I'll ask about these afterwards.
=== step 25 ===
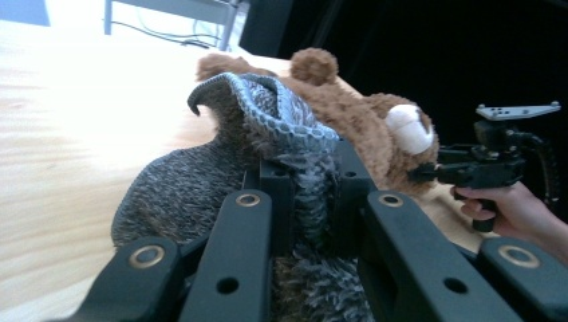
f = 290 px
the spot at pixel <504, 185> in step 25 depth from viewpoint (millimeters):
349
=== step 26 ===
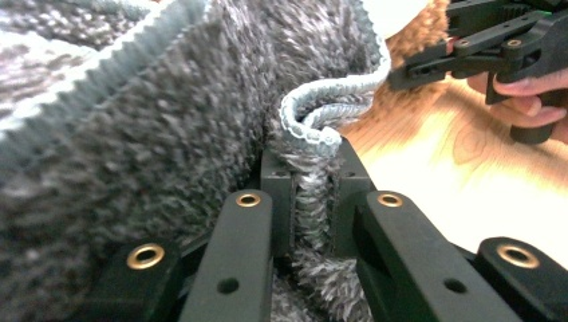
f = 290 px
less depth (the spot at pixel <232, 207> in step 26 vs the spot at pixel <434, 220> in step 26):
spot at pixel <232, 207> in step 26
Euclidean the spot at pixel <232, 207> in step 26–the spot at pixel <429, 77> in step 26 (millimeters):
155
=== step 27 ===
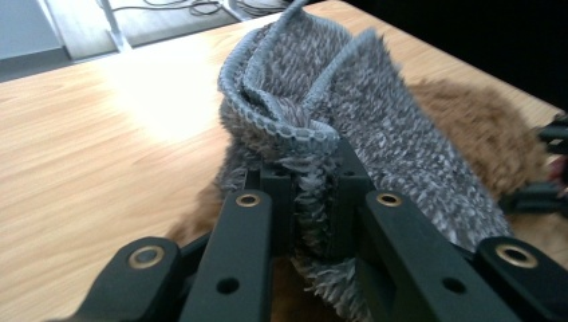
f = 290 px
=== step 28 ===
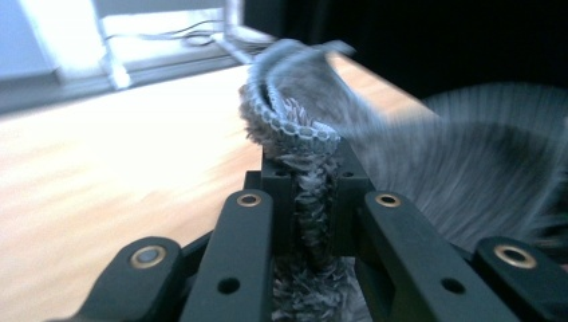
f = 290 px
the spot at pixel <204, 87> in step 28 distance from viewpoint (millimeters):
478
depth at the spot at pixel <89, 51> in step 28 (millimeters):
1586
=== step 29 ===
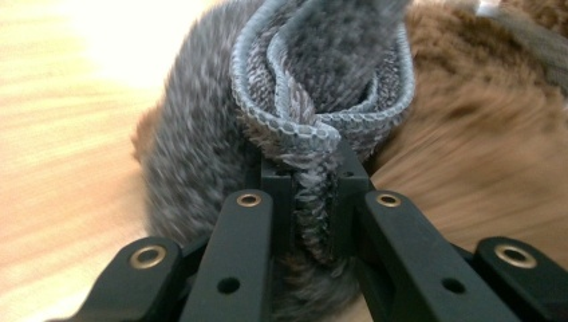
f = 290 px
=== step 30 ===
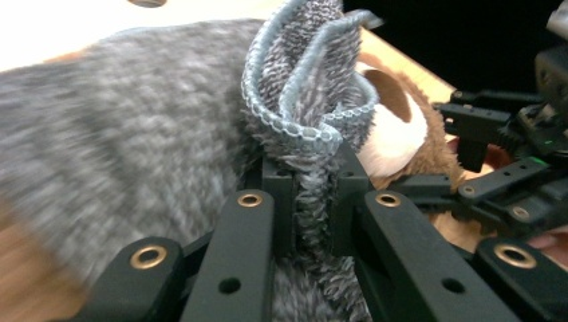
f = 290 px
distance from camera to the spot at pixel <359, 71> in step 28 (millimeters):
594
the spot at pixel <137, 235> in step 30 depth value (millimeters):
89
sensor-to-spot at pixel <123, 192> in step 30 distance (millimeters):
90
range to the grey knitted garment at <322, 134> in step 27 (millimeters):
93
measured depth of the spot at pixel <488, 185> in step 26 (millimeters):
203
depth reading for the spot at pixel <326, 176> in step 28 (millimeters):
93
